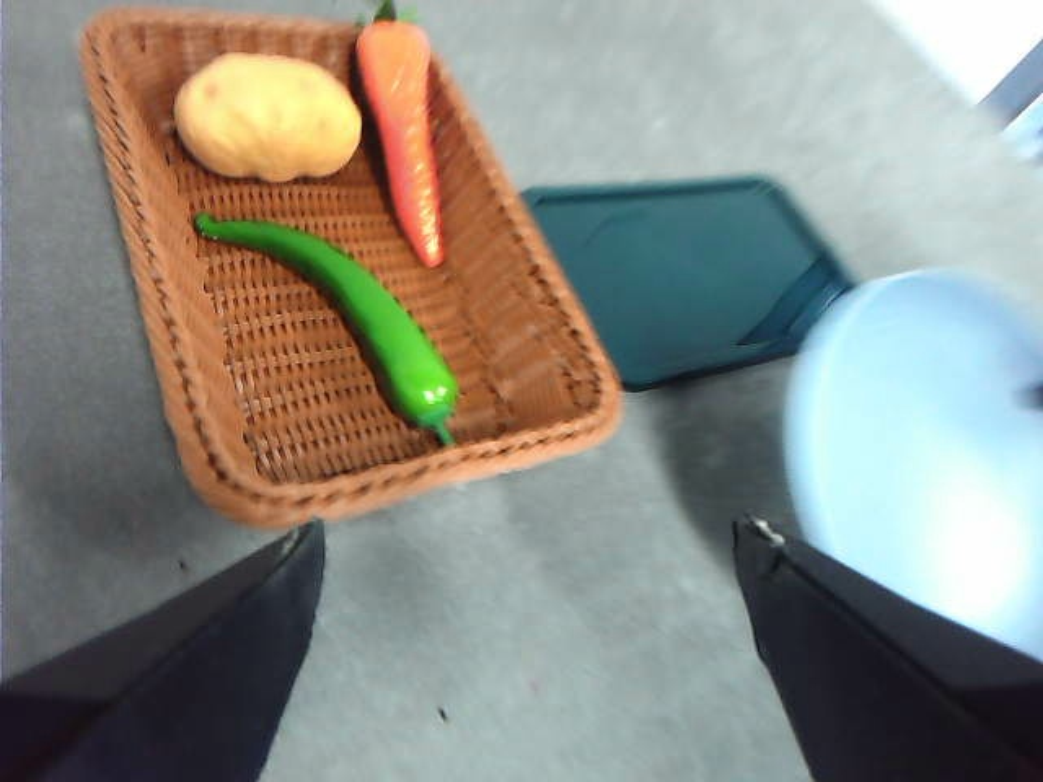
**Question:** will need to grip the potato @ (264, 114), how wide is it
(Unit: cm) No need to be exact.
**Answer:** About 6 centimetres, judging by the image.

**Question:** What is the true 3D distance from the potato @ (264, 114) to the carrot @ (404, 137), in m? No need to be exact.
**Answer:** 0.07 metres or so.

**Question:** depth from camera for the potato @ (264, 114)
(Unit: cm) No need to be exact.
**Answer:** The potato @ (264, 114) sits about 37 centimetres away.

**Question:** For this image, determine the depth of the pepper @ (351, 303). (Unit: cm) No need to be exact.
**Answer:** It's roughly 36 centimetres from the lens.

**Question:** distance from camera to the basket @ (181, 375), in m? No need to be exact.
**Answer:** It's 0.28 metres away.

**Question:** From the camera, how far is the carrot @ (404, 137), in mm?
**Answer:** The carrot @ (404, 137) sits about 410 millimetres away.

